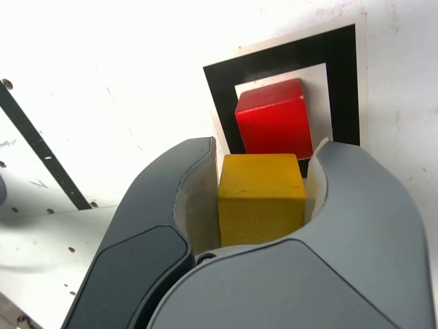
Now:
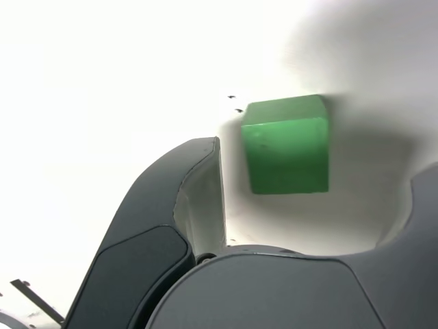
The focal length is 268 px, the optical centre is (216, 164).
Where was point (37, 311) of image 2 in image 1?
[15, 137]
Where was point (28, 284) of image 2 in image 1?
[10, 85]
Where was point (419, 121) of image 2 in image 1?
out of view
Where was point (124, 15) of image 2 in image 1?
out of view
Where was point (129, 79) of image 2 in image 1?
out of view
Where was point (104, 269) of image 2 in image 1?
on the gripper
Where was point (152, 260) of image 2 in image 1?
on the gripper
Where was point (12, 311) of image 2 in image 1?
out of view
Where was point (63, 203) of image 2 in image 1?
out of view
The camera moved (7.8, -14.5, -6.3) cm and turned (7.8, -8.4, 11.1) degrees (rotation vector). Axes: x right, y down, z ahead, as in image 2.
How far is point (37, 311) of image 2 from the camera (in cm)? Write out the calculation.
In image 1: (15, 137)
Lens distortion: small
With the camera's turn undone = (15, 137) rotated by (-7.8, 8.4, -11.1) degrees = (72, 206)
Parallax in y = 206 - 311 = -105 px
Pixels from centre = 206 - 164 = 42 px
Depth = (focal length * move down - pixels from centre * move ahead) / parallax = (268 * (-14.5) - 42 * (-6.3)) / (-105) = (-3886 - (-264.6)) / (-105) = -3621.4 / (-105) = 34.5 cm
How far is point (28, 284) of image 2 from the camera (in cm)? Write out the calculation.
In image 1: (10, 85)
Lens distortion: small
With the camera's turn undone = (10, 85) rotated by (-7.8, 8.4, -11.1) degrees = (63, 161)
Parallax in y = 161 - 284 = -123 px
Pixels from centre = 161 - 164 = -3 px
Depth = (focal length * move down - pixels from centre * move ahead) / parallax = (268 * (-14.5) - (-3) * (-6.3)) / (-123) = (-3886 - 18.9) / (-123) = -3904.9 / (-123) = 31.7 cm
